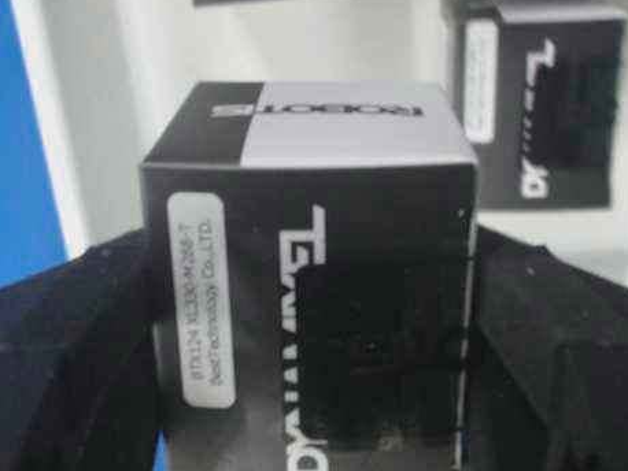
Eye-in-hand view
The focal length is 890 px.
- I want to know how far point (598, 114) is from the camera.
- 25.6 cm
- How far is point (446, 452) from where the picture was taken?
- 13.6 cm
- What distance is point (506, 156) from the camera at?
- 26.2 cm
